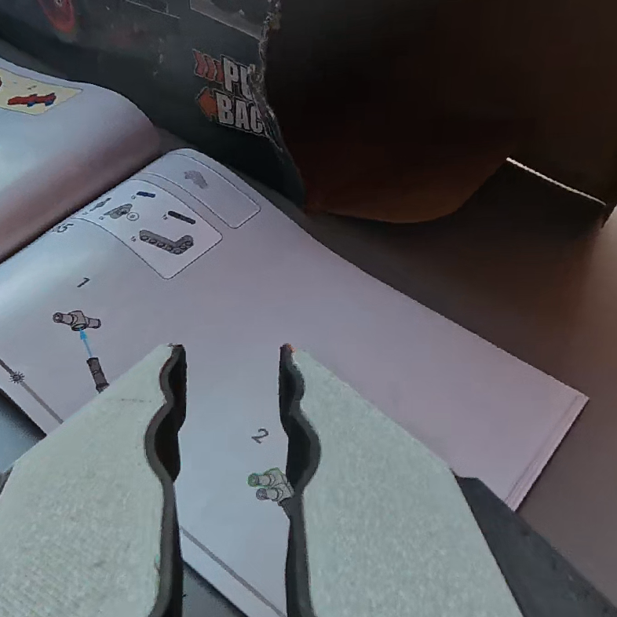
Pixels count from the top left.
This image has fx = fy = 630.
[request] how about point <148, 576>, is it farther than 4.6 in from the camera
[reply] no
[request] Work out how far point <452, 436> is from the camera's viewpoint.
[reply] around 8.0 in
[request] What's the straight distance from point <148, 576> over to point <371, 166>?
[reply] around 9.3 in
[request] Next, the distance between point <564, 500> and point <535, 589>.
[reply] around 5.0 in
[request] how far between point <452, 436> and point <604, 529>
[reply] around 1.9 in
[request] Of point <535, 589> and point <564, 500>, which has the smaller depth?
[reply] point <535, 589>
[request] With point <604, 529> as zero, what's the depth of point <371, 166>?
[reply] around 3.9 in
